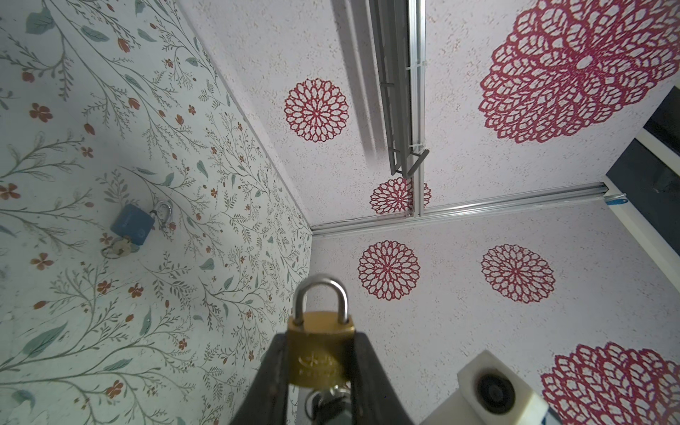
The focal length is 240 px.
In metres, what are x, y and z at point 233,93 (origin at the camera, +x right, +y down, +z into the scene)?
(-0.206, -0.261, 0.566)

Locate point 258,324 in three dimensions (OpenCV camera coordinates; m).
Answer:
(-0.135, 0.235, 0.525)

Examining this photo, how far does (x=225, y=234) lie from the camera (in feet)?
1.53

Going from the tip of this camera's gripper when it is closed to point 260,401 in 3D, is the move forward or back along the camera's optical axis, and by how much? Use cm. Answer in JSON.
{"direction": "back", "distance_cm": 3.8}

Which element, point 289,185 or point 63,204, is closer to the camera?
point 63,204

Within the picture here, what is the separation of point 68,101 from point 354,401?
1.240ft

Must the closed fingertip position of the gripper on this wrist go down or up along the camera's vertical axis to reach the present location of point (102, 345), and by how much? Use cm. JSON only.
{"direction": "down", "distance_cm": 8.5}

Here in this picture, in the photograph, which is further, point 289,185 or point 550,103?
point 289,185

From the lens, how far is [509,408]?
13.4cm

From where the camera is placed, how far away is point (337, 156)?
2.398 ft

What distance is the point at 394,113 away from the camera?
500mm

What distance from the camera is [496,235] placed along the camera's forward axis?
74.8cm

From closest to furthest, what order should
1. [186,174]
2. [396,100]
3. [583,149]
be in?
[186,174]
[396,100]
[583,149]

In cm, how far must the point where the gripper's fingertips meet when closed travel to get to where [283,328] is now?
58.8

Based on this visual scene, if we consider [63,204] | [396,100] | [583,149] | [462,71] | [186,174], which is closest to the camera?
[63,204]

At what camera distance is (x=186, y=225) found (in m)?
0.38

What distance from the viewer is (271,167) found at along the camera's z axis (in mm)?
694

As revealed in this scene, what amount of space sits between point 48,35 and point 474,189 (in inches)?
37.24

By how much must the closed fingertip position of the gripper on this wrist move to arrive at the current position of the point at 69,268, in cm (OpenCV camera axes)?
(-25.1, 0.4, 14.5)

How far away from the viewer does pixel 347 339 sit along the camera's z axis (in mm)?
82

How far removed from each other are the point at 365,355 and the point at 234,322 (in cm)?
44.8

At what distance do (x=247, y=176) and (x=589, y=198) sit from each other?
989 millimetres

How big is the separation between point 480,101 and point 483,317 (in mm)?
525

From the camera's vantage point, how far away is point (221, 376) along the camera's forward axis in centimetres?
40.6

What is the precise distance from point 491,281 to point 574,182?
0.38 m

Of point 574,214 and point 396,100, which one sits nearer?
point 396,100

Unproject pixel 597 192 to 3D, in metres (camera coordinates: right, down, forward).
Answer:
(0.822, -0.049, 0.702)
